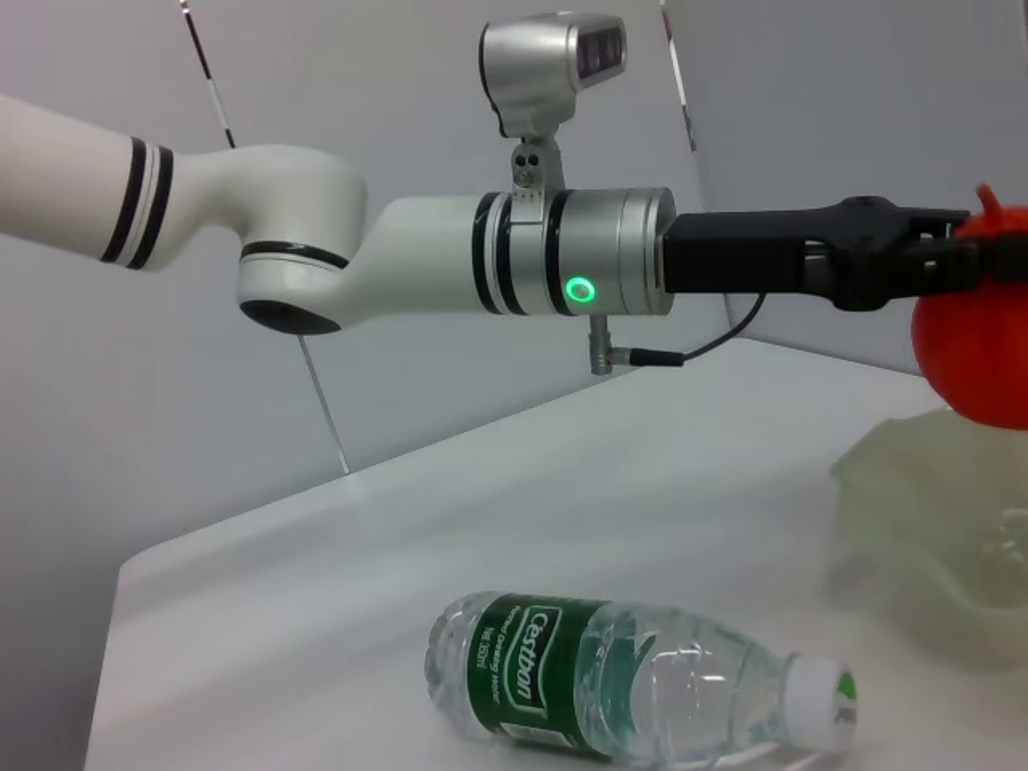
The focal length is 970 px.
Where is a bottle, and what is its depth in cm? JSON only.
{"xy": [622, 681], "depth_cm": 37.0}
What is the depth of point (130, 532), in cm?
83.1
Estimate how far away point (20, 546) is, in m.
0.80
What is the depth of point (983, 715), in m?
0.37
